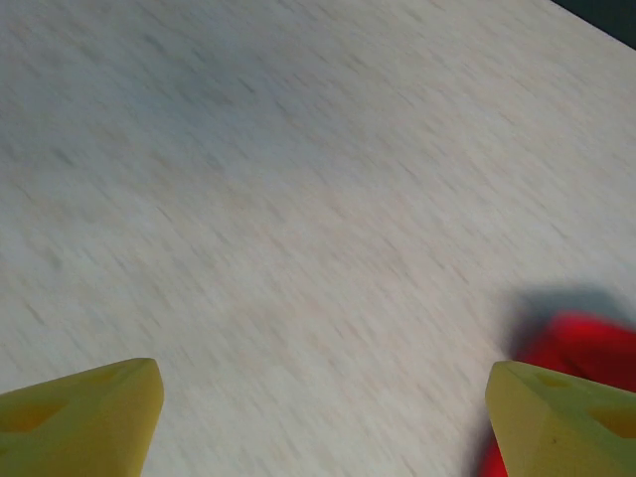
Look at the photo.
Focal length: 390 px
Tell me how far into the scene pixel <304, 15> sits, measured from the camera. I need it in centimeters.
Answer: 20.4cm
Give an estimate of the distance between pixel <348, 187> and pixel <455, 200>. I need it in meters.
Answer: 0.070m
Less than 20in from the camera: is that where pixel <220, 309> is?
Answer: yes
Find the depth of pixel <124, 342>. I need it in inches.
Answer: 6.3in
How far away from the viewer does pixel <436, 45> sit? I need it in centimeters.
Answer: 23.4cm
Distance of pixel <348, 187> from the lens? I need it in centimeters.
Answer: 20.3cm
